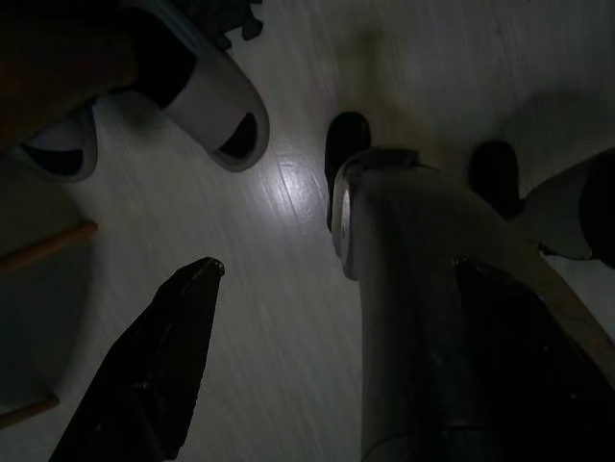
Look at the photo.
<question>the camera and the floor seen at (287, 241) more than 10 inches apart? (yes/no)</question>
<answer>Yes.</answer>
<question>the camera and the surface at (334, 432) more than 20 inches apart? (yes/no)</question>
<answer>Yes.</answer>
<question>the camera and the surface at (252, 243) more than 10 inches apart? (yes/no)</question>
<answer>Yes.</answer>
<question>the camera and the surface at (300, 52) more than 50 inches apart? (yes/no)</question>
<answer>No.</answer>
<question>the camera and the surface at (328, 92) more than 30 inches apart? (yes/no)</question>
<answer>No.</answer>
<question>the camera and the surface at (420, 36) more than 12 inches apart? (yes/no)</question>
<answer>Yes.</answer>
